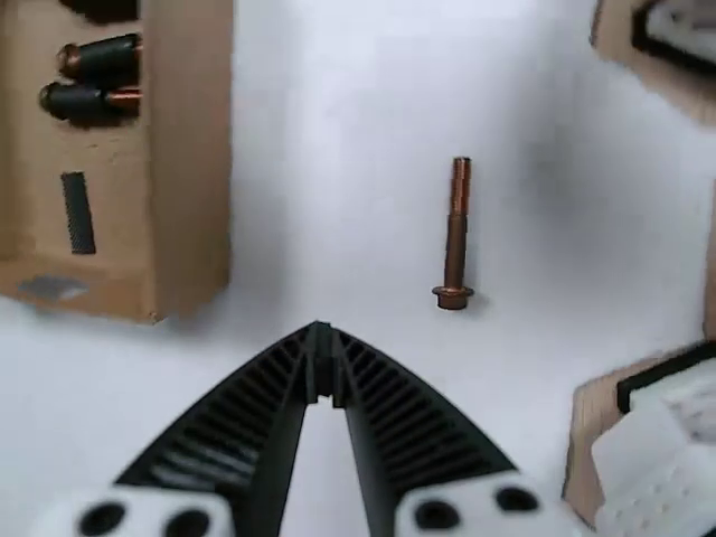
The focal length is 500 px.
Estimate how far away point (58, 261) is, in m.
0.32
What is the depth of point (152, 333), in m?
0.32
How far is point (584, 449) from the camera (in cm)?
25.0
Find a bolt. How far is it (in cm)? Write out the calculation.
Location: (455, 235)
Endpoints: (452, 165), (452, 309)
Size in pixels = 309 - 165 = 144 px
Actual size: about 6.8 cm
Distance = focal length * actual size / size in pixels = 500 * 6.8 / 144 = 23.6 cm
